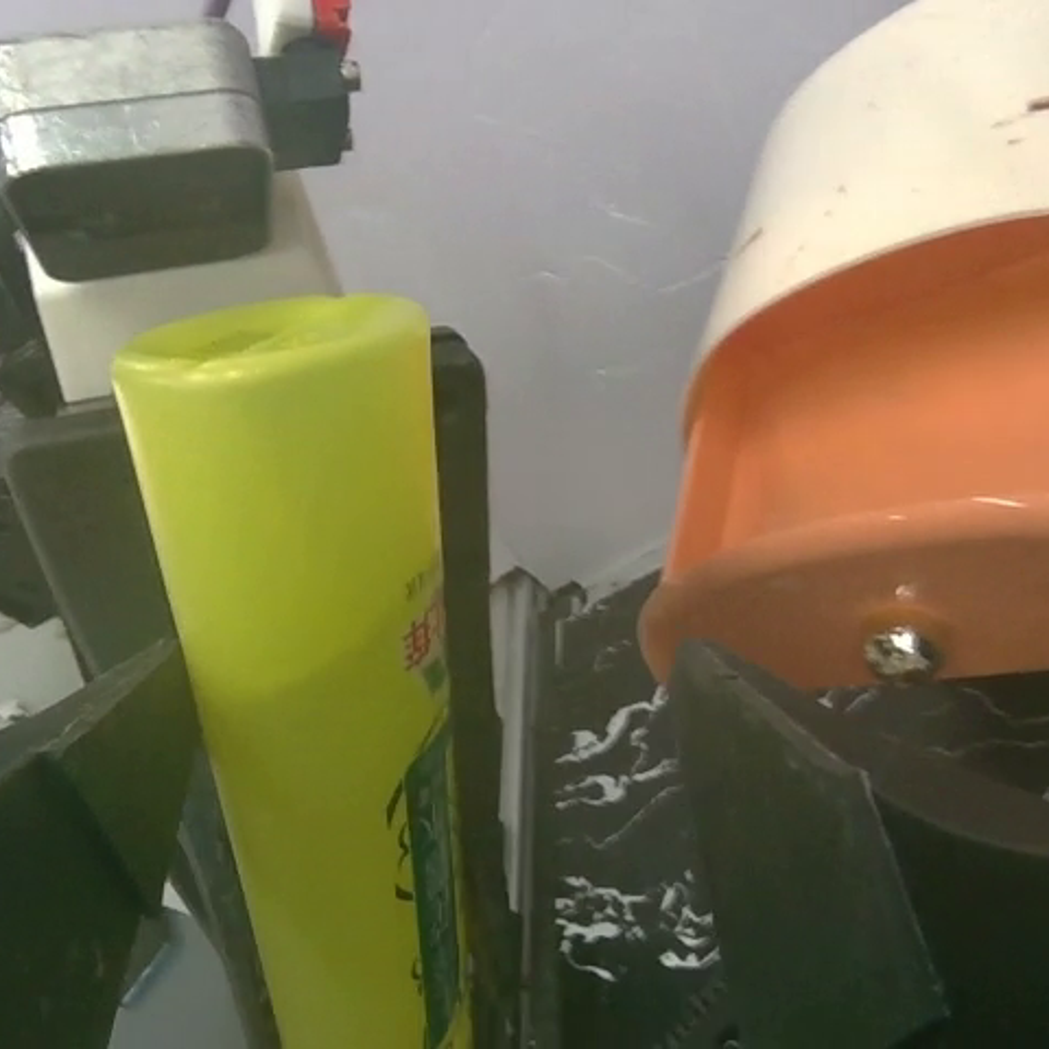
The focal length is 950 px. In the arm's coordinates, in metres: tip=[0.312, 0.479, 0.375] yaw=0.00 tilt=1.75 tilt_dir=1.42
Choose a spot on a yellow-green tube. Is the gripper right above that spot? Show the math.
Yellow-green tube: at (272, 392)
Spot straight below the gripper: (437, 655)
Gap right in the image ≈ 0.017 m (measured parallel to the ground, though from here the point appears left of the landing spot)
Gap up in the image ≈ -0.007 m (measured parallel to the ground, though from here the point appears above the landing spot)
Image right, in the arm's axes = (cos(yaw), sin(yaw)) = (cos(0.00), sin(0.00)) = (1.000, 0.000)
Image up, in the arm's axes = (-sin(yaw), cos(yaw)) = (0.000, 1.000)
Move = gap right × image right + gap up × image up = 0.017 × (1.000, 0.000) + (-0.007) × (0.000, 1.000) = (0.017, -0.007) m
New position = tip + move = (0.312, 0.479) + (0.017, -0.007) = (0.329, 0.472) m
Distance to move = √(0.017² + (-0.007)²) = 0.018 m
Lined up (within 0.02 m)? 0.018 < 0.02, so yes
